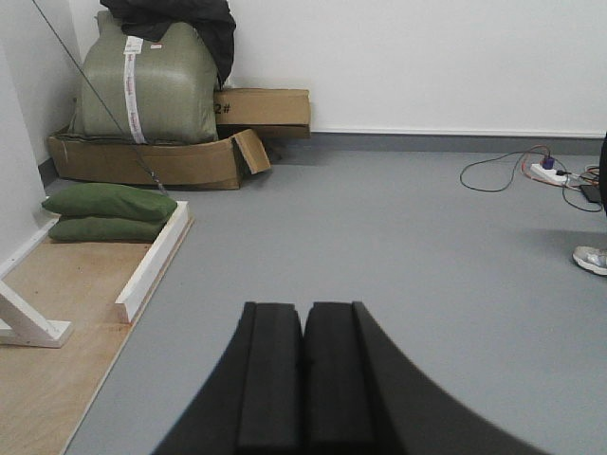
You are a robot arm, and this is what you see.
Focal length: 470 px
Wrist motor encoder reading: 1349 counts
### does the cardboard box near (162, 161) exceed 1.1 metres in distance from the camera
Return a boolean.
true

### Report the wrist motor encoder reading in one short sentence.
The wrist motor encoder reads 1349 counts.

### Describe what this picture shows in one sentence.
A room with a grey floor and white walls has a large stuffed bag in a cardboard box, green sacks on a wooden board, some cables by the far wall, and dark gripper fingers in the foreground.

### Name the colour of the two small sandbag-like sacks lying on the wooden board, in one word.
Green

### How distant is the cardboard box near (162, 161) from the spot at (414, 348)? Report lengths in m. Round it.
That's roughly 1.4 metres.

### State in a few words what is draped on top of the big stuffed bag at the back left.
A black cloth or garment

